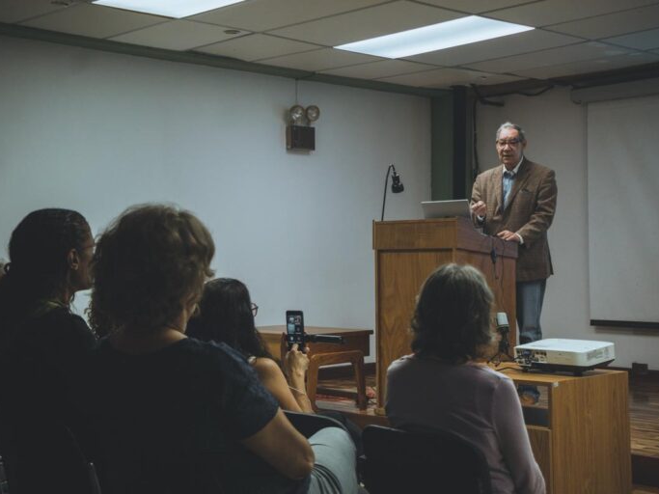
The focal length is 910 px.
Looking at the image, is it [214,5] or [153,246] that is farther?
[214,5]

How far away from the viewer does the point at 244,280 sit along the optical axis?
24.6 ft

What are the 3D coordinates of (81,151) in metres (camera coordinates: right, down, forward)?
(-1.79, -0.69, 6.56)

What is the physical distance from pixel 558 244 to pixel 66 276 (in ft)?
21.4

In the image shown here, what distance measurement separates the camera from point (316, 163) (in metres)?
8.07

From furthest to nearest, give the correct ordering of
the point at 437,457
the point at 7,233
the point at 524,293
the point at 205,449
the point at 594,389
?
the point at 7,233 → the point at 524,293 → the point at 594,389 → the point at 437,457 → the point at 205,449

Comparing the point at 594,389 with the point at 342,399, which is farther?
the point at 342,399

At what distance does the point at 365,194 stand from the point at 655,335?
2.81 metres

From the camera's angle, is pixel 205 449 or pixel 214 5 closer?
pixel 205 449

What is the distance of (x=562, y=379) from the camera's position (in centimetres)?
361

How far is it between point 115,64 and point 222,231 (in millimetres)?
1558

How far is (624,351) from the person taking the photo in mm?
7883

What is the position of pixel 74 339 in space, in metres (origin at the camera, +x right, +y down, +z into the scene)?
(-0.63, 0.23, 2.25)

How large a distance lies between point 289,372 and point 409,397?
68 centimetres

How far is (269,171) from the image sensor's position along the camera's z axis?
25.4ft

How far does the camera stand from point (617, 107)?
7878 mm

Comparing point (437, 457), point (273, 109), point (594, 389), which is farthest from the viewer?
point (273, 109)

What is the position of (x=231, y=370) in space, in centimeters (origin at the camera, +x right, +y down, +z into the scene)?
(-18, 23, 170)

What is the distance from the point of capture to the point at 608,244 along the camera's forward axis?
7956mm

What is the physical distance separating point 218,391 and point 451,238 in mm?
2651

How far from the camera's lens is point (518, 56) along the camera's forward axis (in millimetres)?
7230

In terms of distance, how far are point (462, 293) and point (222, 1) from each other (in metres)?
3.60

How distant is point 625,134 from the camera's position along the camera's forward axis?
25.6ft
